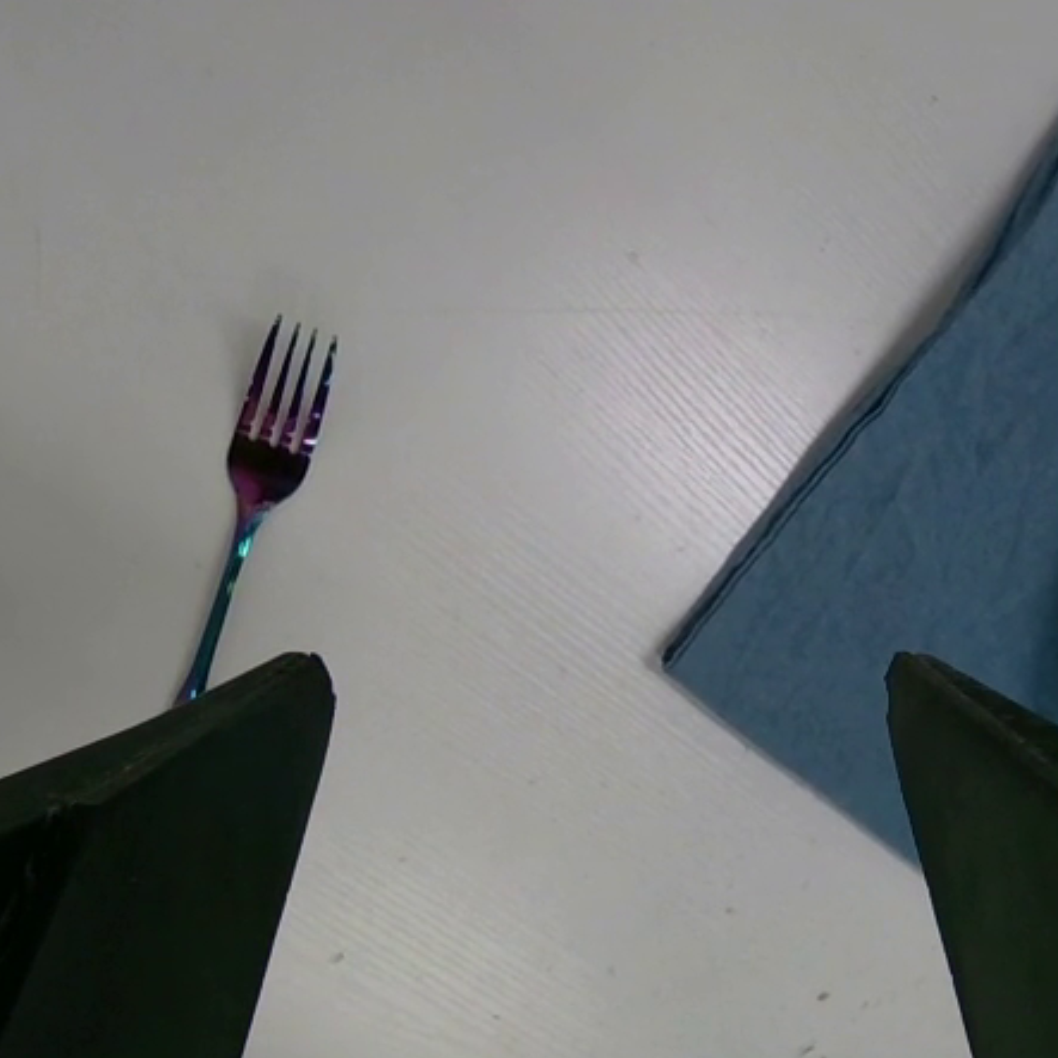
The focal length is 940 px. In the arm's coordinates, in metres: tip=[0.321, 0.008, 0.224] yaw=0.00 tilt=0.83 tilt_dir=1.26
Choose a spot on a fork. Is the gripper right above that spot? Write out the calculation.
Fork: at (266, 462)
Spot straight below the gripper: (448, 553)
Error right in the picture ~ -0.062 m
Error up in the picture ~ 0.035 m
Picture right, in the arm's axes = (cos(yaw), sin(yaw)) = (cos(0.00), sin(0.00)) = (1.000, 0.000)
Picture up, in the arm's axes = (-sin(yaw), cos(yaw)) = (0.000, 1.000)
Move = error right * picture right + error up * picture up = -0.062 * (1.000, 0.000) + 0.035 * (0.000, 1.000) = (-0.062, 0.035) m
New position = tip + move = (0.321, 0.008) + (-0.062, 0.035) = (0.259, 0.043) m
Length of the move = sqrt((-0.062)**2 + 0.035**2) = 0.071 m
Lined up (within 0.02 m)? 0.071 >= 0.02, so no
